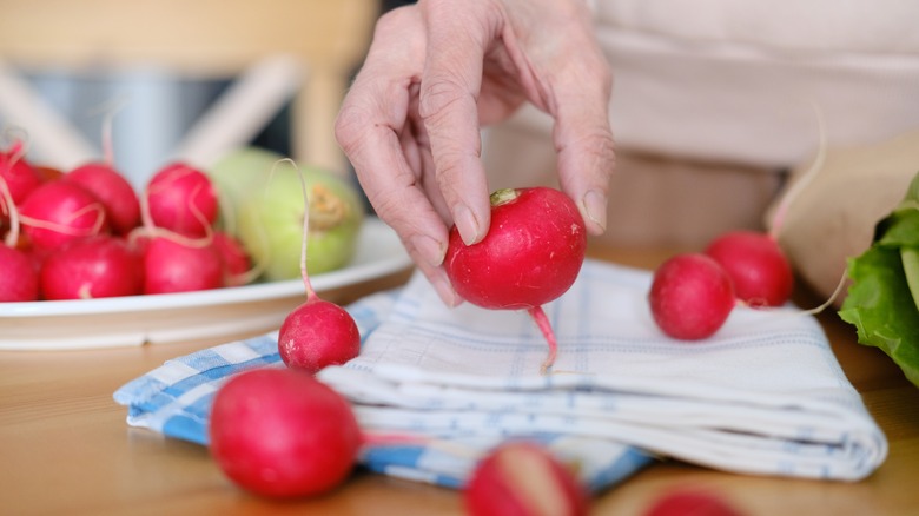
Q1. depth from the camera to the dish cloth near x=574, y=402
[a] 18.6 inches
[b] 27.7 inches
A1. [a] 18.6 inches

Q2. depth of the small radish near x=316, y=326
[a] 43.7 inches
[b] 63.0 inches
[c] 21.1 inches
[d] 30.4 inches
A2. [c] 21.1 inches

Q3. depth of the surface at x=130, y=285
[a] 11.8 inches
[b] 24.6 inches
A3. [b] 24.6 inches

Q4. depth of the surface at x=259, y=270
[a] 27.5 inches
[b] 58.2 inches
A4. [a] 27.5 inches

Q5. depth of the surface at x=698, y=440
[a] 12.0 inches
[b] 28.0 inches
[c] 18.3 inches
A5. [c] 18.3 inches

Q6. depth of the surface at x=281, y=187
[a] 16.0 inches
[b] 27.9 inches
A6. [b] 27.9 inches

